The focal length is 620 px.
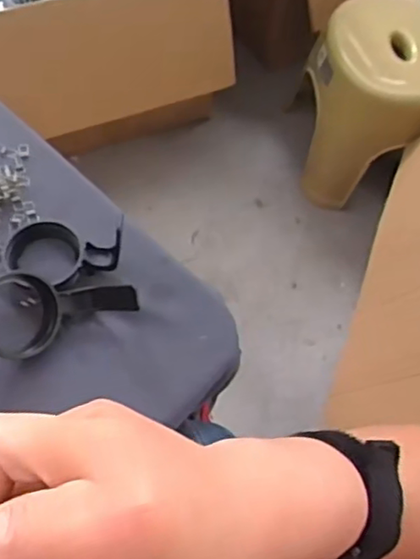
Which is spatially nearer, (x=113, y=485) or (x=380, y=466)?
(x=113, y=485)

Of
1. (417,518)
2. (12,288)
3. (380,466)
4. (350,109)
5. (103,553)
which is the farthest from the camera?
(350,109)

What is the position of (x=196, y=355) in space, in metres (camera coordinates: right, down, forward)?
(-0.012, 0.063, 0.525)

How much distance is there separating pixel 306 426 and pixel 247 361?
0.446 feet

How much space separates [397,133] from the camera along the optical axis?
878 millimetres

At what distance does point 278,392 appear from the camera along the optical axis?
94.4cm

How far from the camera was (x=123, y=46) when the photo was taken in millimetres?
965

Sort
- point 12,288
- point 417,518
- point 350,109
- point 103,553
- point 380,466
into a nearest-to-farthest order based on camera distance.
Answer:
point 103,553, point 380,466, point 417,518, point 12,288, point 350,109

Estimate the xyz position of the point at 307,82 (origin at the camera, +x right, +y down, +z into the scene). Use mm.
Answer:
(163, -330, 1016)

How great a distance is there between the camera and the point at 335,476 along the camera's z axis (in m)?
0.282

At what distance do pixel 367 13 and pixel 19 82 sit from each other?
1.839 feet

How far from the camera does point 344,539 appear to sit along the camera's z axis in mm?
277

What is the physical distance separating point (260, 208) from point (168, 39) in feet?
1.030

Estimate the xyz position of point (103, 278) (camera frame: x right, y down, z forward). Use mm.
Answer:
(-96, -1, 551)

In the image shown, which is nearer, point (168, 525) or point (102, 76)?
point (168, 525)

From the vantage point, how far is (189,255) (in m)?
1.061

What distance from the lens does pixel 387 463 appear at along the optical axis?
0.292m

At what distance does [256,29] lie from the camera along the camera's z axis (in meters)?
1.081

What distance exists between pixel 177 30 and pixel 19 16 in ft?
0.819

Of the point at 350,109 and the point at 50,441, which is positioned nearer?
the point at 50,441

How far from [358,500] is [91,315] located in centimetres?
31.1

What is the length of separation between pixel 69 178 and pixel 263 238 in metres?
0.479

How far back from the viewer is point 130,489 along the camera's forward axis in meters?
0.196
